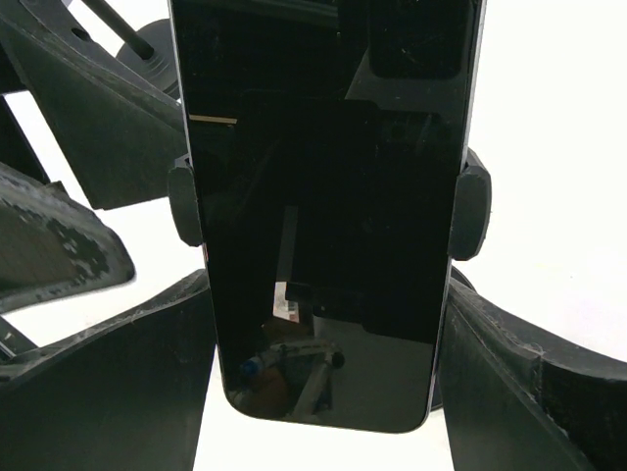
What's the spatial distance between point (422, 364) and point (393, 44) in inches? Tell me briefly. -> About 3.5 inches apart.
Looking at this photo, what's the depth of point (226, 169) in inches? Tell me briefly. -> Estimated at 4.4 inches.
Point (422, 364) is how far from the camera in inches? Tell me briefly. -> The depth is 5.0 inches.
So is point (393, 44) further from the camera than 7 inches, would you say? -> no
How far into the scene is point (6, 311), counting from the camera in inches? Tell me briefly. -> Somewhere near 3.9 inches.
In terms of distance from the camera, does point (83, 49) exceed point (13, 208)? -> yes
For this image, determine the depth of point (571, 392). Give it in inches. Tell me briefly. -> Close to 2.4 inches.
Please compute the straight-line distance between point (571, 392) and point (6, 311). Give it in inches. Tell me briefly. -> About 4.5 inches apart.
